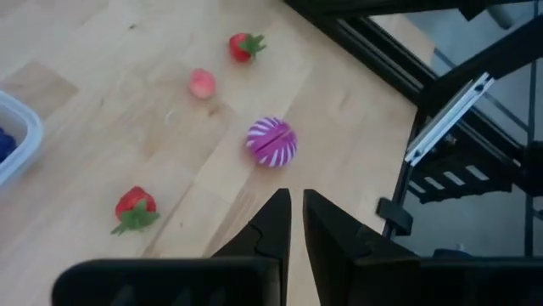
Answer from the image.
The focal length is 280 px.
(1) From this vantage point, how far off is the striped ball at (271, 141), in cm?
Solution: 28.5cm.
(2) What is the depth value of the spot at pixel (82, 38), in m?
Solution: 0.284m.
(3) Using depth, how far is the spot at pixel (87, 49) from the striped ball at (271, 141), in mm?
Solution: 214mm.
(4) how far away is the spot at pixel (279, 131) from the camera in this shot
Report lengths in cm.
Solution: 28.7cm.
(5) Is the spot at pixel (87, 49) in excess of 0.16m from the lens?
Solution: Yes.
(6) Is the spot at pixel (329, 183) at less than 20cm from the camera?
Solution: No.
